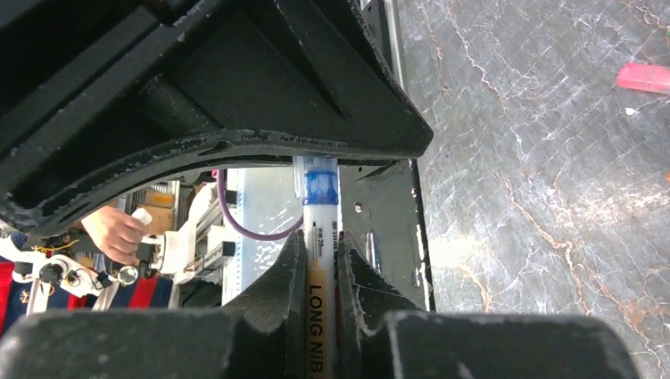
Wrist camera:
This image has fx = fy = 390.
depth check: the spot at column 239, row 138 vs the spot at column 137, row 312, which is farther
Answer in a sentence. -> Comparing the spot at column 239, row 138 with the spot at column 137, row 312, the object at greater depth is the spot at column 239, row 138.
closer to camera: the spot at column 623, row 89 or the spot at column 3, row 163? Answer in a sentence. -> Comparing the spot at column 623, row 89 with the spot at column 3, row 163, the nearer to the camera is the spot at column 3, row 163.
From this vantage point, how far off is the spot at column 113, row 106, in cm? Answer in a sentence. -> From the viewpoint of this photo, the spot at column 113, row 106 is 7.4 cm away.
